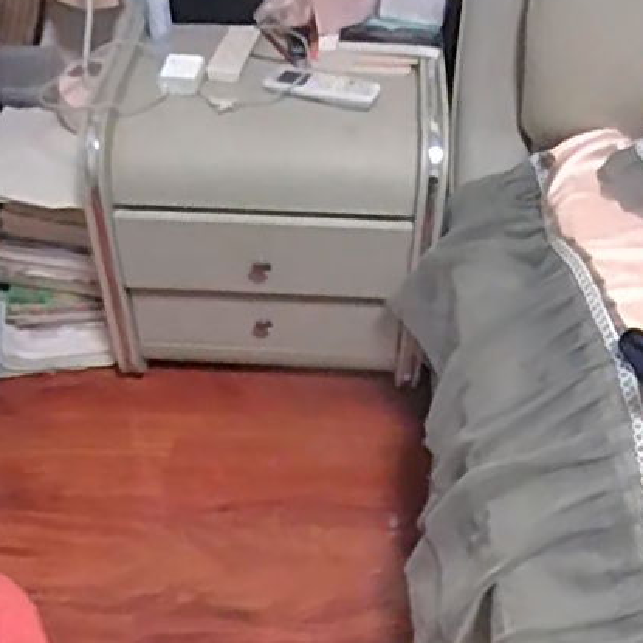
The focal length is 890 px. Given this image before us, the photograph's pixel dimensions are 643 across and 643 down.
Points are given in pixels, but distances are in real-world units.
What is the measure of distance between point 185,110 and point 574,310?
0.559 metres

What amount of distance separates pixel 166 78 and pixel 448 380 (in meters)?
0.549

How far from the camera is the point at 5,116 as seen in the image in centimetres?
130.3

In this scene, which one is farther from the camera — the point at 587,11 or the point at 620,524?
the point at 587,11

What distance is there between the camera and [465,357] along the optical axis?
1.018 meters

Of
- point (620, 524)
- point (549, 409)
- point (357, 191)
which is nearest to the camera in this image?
point (620, 524)

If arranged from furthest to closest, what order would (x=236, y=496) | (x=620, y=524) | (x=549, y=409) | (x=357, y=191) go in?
(x=236, y=496), (x=357, y=191), (x=549, y=409), (x=620, y=524)

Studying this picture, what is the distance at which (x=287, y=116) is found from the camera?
1.160m

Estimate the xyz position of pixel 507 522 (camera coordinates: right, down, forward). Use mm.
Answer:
(176, 191, 861)

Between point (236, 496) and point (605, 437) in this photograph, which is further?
point (236, 496)

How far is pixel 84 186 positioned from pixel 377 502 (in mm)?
593

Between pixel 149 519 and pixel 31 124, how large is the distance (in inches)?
23.75

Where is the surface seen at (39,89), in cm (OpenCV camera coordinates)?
(-40.6, -33.5, 127.0)

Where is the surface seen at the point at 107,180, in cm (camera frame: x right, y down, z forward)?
(-28.0, -18.5, 115.9)

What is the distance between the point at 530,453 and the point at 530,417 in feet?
0.126

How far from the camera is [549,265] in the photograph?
1024mm

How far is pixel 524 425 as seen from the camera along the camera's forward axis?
901 mm

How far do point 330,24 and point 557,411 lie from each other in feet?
2.147

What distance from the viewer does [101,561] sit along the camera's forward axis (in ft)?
3.988

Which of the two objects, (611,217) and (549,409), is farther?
(611,217)

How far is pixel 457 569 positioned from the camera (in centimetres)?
90.4

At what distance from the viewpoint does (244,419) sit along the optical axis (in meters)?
1.349

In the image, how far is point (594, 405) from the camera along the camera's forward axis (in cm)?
85.7
